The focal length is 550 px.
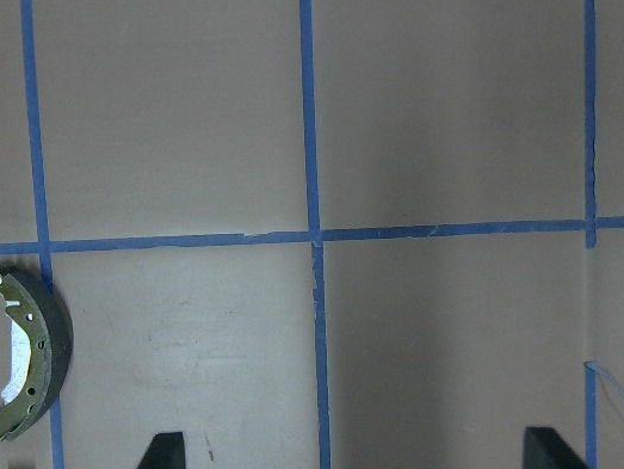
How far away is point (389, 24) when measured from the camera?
478 millimetres

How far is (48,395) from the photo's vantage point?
1.551 feet

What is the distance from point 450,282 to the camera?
48.9cm

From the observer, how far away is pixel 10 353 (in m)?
0.490

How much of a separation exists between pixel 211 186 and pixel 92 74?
14.0 cm

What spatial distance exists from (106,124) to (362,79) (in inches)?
8.85

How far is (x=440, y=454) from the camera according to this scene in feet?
1.629

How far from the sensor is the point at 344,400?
0.494 metres

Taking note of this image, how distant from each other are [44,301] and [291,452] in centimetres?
25.4

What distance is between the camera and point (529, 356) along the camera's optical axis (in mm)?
493

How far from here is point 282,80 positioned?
48.0 cm

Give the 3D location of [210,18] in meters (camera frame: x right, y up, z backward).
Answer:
(-0.087, 0.185, -0.477)

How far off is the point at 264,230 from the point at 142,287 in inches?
4.67

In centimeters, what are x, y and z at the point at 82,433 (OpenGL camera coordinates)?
(-20.6, -18.0, -49.4)

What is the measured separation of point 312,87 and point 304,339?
22.1cm

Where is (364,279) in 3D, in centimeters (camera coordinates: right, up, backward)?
(4.6, -4.0, -48.9)

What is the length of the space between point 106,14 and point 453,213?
13.59 inches

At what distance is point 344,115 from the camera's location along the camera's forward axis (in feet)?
1.580
